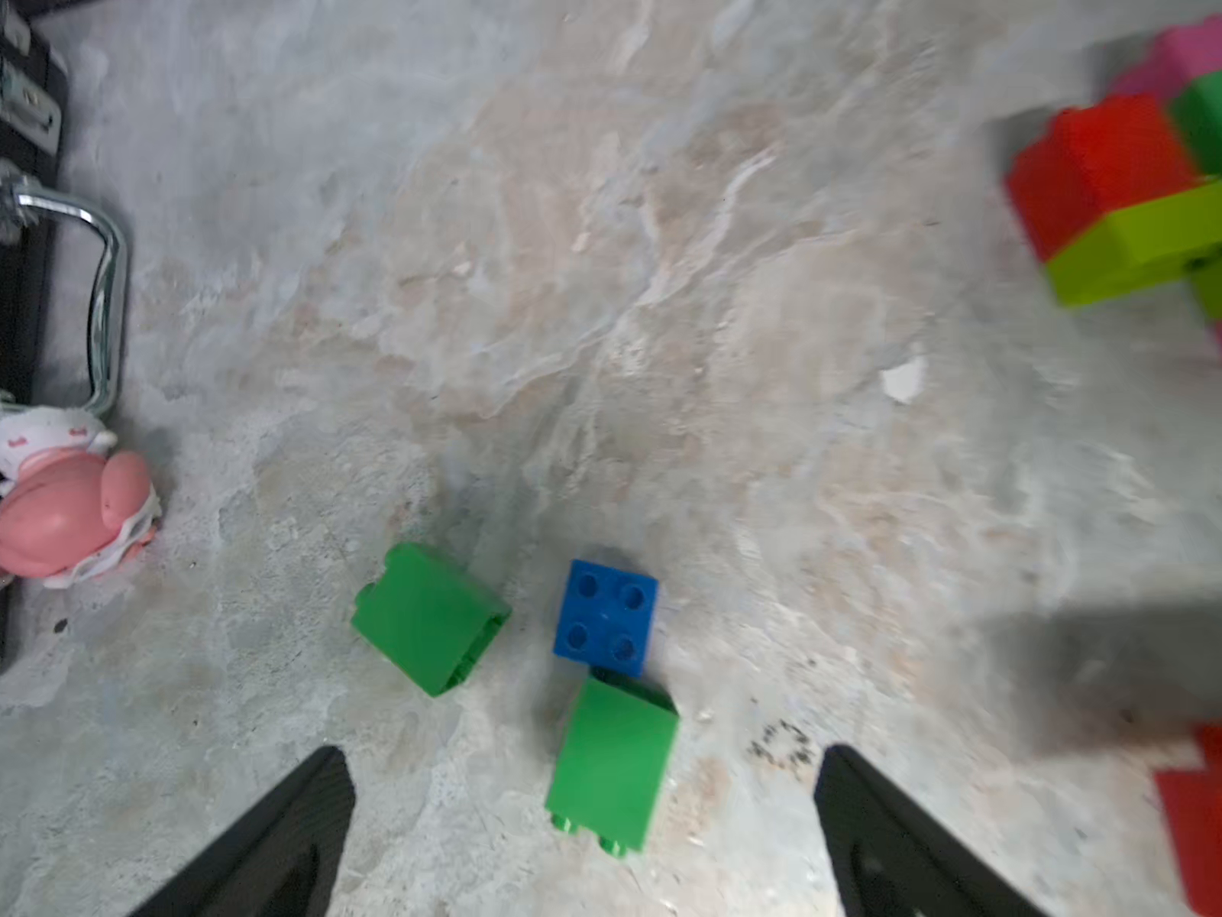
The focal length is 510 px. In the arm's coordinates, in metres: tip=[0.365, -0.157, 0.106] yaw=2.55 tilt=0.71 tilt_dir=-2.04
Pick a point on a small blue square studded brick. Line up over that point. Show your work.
Small blue square studded brick: pixel (605, 622)
Going straight down, the gripper lands at: (605, 691)
Offset right in the picture ≈ -0.001 m
Offset up in the picture ≈ 0.019 m
Picture right, in the arm's axes = (cos(yaw), sin(yaw)) = (cos(2.55), sin(2.55)) = (-0.830, 0.558)
Picture up, in the arm's axes = (-sin(yaw), cos(yaw)) = (-0.558, -0.830)
Move = offset right * picture right + offset up * picture up = -0.001 * (-0.830, 0.558) + 0.019 * (-0.558, -0.830) = (-0.010, -0.016) m
Target = tip + move = (0.365, -0.157) + (-0.010, -0.016) = (0.355, -0.173) m
Distance to move = sqrt((-0.010)^2 + (-0.016)^2) = 0.019 m
Lined up before the move (within 0.02 m)? 0.019 < 0.02, so yes
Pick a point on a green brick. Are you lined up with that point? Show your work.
Green brick: pixel (427, 616)
Going straight down, the gripper lands at: (605, 691)
Offset right in the picture ≈ -0.059 m
Offset up in the picture ≈ 0.022 m
Picture right, in the arm's axes = (cos(yaw), sin(yaw)) = (cos(2.55), sin(2.55)) = (-0.830, 0.558)
Picture up, in the arm's axes = (-sin(yaw), cos(yaw)) = (-0.558, -0.830)
Move = offset right * picture right + offset up * picture up = -0.059 * (-0.830, 0.558) + 0.022 * (-0.558, -0.830) = (0.037, -0.051) m
Target = tip + move = (0.365, -0.157) + (0.037, -0.051) = (0.402, -0.208) m
Distance to move = sqrt(0.037^2 + (-0.051)^2) = 0.063 m
Lined up (within 0.02 m)? 0.063 >= 0.02, so no
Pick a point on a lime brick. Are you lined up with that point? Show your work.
Lime brick: pixel (1139, 250)
Going straight down, the gripper lands at: (605, 691)
Offset right in the picture ≈ 0.186 m
Offset up in the picture ≈ 0.136 m
Picture right, in the arm's axes = (cos(yaw), sin(yaw)) = (cos(2.55), sin(2.55)) = (-0.830, 0.558)
Picture up, in the arm's axes = (-sin(yaw), cos(yaw)) = (-0.558, -0.830)
Move = offset right * picture right + offset up * picture up = 0.186 * (-0.830, 0.558) + 0.136 * (-0.558, -0.830) = (-0.230, -0.009) m
Target = tip + move = (0.365, -0.157) + (-0.230, -0.009) = (0.135, -0.166) m
Distance to move = sqrt((-0.230)^2 + (-0.009)^2) = 0.230 m
Lined up (within 0.02 m)? 0.230 >= 0.02, so no
